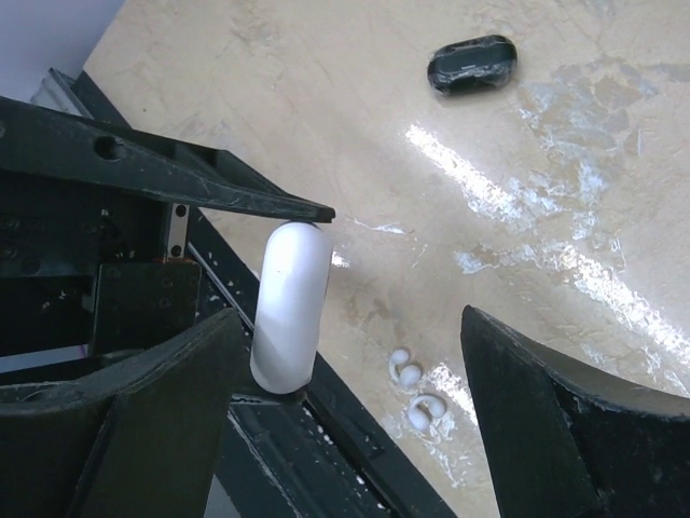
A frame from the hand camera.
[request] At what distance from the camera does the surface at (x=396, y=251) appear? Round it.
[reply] 0.35m
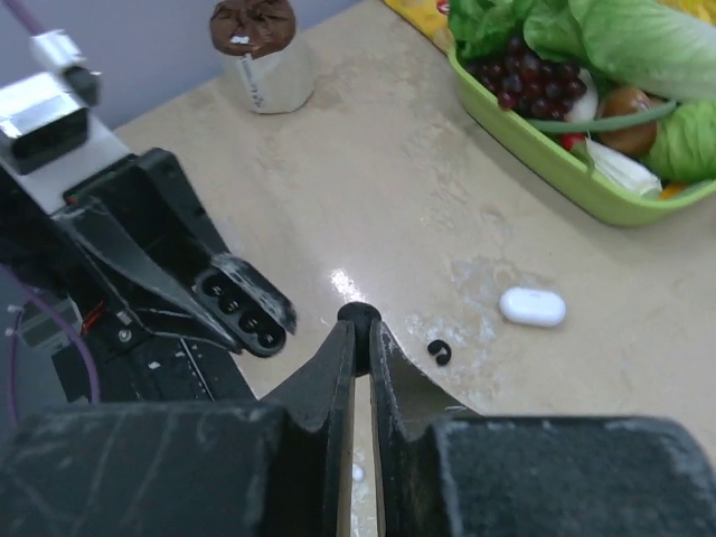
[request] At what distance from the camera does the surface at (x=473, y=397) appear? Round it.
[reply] 0.44m
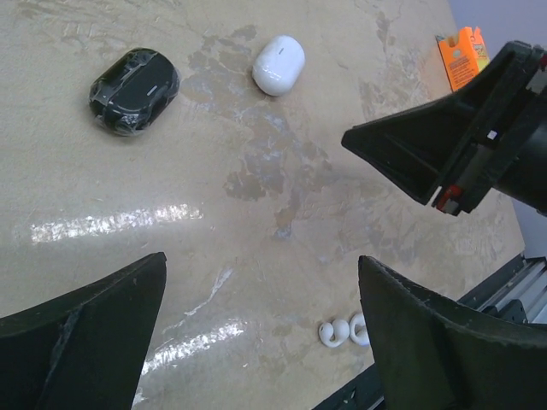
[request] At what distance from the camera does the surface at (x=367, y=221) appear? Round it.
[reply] 0.35m
